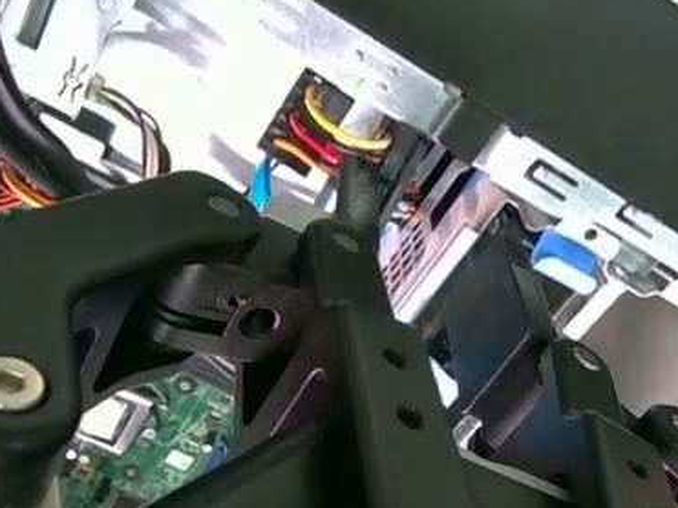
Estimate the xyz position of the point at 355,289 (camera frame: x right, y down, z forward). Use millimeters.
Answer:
(3, 5, 108)

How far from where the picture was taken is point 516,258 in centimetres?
15.3

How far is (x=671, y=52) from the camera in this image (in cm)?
13.9

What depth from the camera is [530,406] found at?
0.414 ft

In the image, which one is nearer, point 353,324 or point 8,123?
point 353,324

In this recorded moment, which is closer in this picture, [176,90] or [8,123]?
[8,123]

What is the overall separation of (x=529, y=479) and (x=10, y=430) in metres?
0.063

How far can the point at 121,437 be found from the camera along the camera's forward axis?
397 mm

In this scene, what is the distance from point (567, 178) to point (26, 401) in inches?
4.81

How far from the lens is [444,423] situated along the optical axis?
8.3 centimetres

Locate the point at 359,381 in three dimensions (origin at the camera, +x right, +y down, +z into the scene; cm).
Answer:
(0.2, 1.5, 8.4)

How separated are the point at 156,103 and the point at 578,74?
0.228m

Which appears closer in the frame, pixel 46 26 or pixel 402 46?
pixel 402 46

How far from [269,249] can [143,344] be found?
0.081 feet

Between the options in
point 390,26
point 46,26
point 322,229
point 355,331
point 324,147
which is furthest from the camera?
point 46,26

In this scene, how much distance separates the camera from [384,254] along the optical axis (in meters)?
0.249

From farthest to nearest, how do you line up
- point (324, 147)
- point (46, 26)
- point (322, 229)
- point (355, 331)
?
point (46, 26) > point (324, 147) > point (322, 229) > point (355, 331)

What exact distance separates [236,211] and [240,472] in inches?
1.97

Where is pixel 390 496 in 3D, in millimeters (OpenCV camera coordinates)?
(5, 23, 69)

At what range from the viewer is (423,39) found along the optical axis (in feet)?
0.461

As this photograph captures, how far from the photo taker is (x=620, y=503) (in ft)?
0.280

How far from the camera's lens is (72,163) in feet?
0.799

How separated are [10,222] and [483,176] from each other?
0.465 feet
